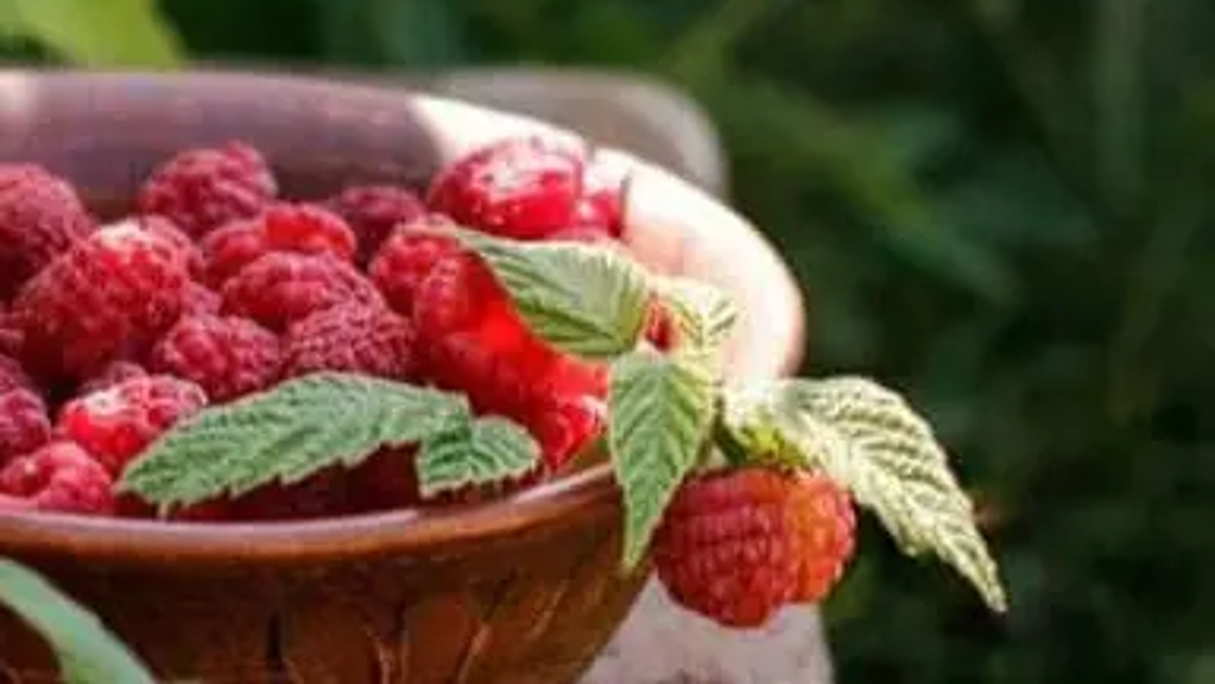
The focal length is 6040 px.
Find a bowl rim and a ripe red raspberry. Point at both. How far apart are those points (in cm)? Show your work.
Bowl rim: at (242, 543), depth ≈ 64.0 cm
Ripe red raspberry: at (754, 543), depth ≈ 65.1 cm
Difference across the image ≈ 5.6 cm
Depth difference = 65.1 - 64.0 = 1.1 cm
Straight-line distance = √(difference across the image² + depth difference²) = √(5.6² + 1.1²) = 5.7 cm
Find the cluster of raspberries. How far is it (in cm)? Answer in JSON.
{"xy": [134, 315], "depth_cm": 69.2}
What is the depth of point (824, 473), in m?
0.658
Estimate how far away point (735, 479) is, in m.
0.657
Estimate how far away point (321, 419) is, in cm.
65.0
